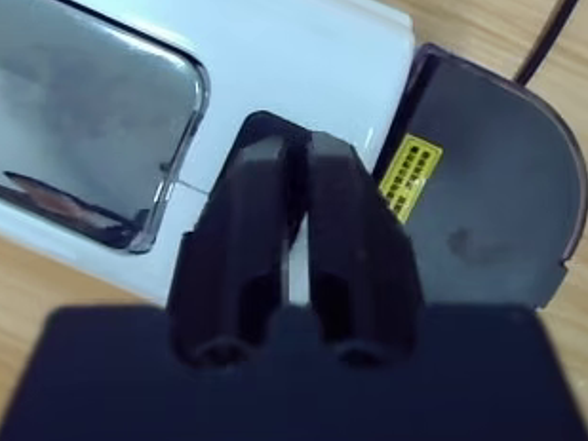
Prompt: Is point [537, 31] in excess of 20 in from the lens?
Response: no

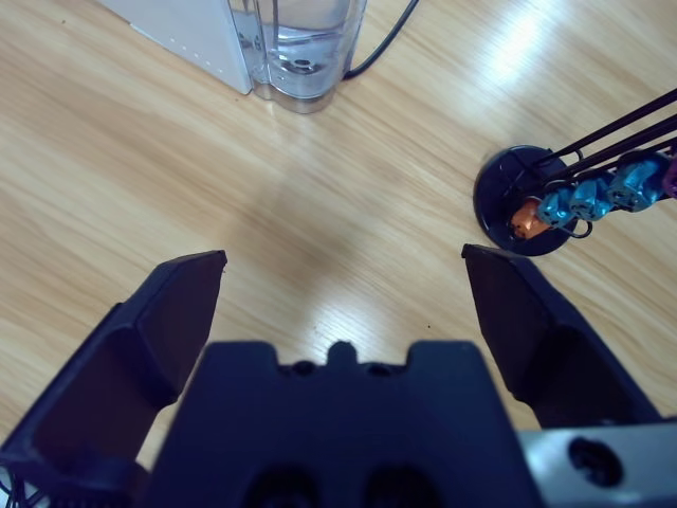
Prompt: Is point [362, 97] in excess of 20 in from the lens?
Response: no

